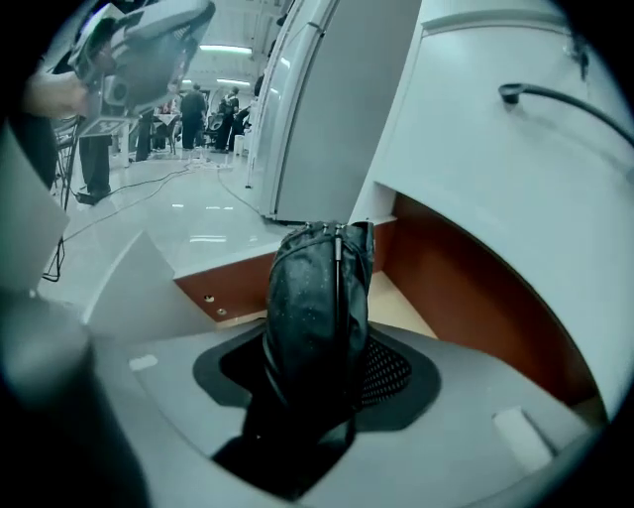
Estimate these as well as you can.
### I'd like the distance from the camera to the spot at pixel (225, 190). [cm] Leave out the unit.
75.6

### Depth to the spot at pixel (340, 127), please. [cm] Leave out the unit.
41.5

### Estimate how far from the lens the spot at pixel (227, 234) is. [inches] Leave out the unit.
17.9

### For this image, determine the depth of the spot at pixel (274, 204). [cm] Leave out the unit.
50.5

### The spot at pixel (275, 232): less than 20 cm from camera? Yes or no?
No

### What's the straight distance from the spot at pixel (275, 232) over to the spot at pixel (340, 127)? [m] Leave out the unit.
0.433

